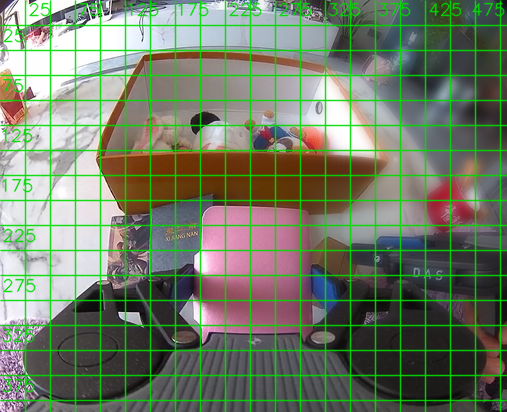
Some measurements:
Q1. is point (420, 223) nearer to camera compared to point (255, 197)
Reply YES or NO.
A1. NO

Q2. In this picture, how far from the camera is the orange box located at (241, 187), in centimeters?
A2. roughly 23.4 centimetres

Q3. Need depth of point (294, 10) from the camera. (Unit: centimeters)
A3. roughly 136.1 centimetres

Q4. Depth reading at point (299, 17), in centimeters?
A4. roughly 128.9 centimetres

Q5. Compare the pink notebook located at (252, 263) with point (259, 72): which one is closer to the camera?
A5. the pink notebook located at (252, 263)

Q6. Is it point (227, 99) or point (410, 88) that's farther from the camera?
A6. point (410, 88)

